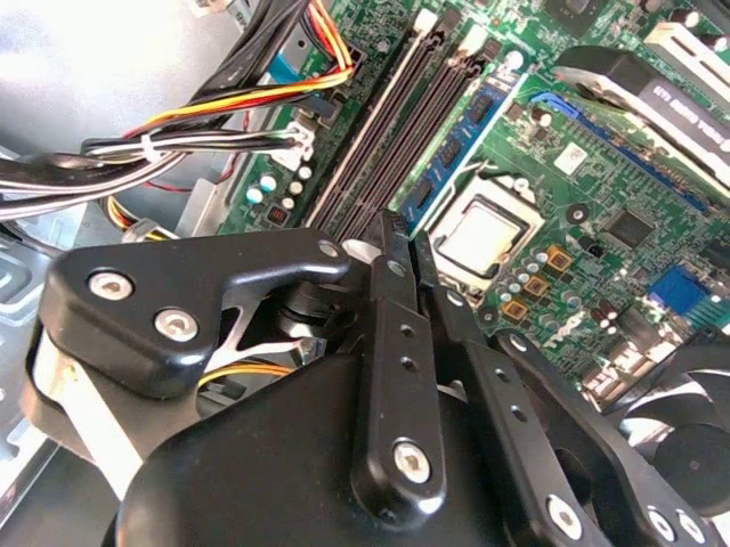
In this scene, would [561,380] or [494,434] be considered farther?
[561,380]

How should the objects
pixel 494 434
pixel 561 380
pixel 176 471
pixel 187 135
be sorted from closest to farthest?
pixel 176 471
pixel 494 434
pixel 561 380
pixel 187 135

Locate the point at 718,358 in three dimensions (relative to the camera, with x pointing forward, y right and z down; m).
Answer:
(0.197, 0.156, 0.039)

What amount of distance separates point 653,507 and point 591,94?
143 mm

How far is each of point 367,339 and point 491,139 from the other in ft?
0.52

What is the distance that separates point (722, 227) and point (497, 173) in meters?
0.13

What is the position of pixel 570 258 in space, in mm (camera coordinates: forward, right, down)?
(240, 110, -6)

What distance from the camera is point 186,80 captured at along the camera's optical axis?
21.8cm

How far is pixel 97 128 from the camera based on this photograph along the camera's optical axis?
0.23 m

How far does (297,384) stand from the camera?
0.257ft

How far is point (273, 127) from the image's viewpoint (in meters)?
0.21

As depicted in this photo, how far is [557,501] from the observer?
0.07m

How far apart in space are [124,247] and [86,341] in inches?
0.78

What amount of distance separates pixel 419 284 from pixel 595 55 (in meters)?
0.10

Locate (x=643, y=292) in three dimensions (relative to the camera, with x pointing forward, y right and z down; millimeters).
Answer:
(256, 160, 13)

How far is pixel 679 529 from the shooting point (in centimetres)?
7.9

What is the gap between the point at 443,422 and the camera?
0.279 feet

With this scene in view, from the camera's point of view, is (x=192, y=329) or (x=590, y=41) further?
(x=590, y=41)

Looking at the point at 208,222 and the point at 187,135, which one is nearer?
the point at 187,135

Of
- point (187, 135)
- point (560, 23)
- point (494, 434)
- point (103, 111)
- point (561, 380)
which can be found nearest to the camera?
point (494, 434)

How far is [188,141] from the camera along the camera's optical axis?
163mm

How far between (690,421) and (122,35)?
31.2 centimetres

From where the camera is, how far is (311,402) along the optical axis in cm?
7.6
